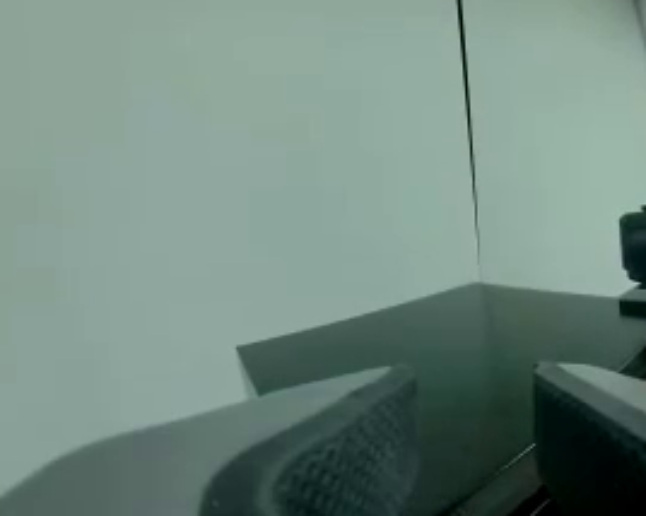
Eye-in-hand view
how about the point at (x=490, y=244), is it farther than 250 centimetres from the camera No
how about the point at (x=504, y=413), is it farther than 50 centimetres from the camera No
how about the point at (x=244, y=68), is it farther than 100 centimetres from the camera No
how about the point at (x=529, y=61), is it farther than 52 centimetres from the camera Yes
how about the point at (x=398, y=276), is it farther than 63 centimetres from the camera Yes
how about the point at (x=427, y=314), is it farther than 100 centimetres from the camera No
